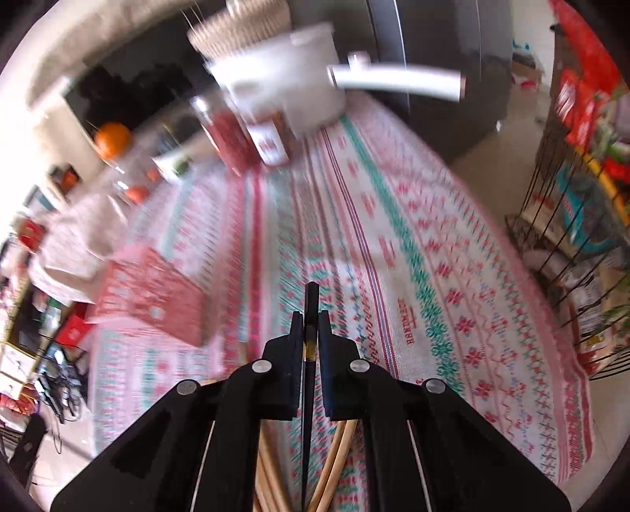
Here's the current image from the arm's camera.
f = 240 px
| depth reading for point (254, 163) | 366 mm |
| point (297, 177) depth (from camera) | 330 mm |
| point (428, 150) compared to point (468, 305), nearer | Point (468, 305) |
| point (243, 80) depth | 285 mm |
| point (283, 411) distance from lens | 68 mm |
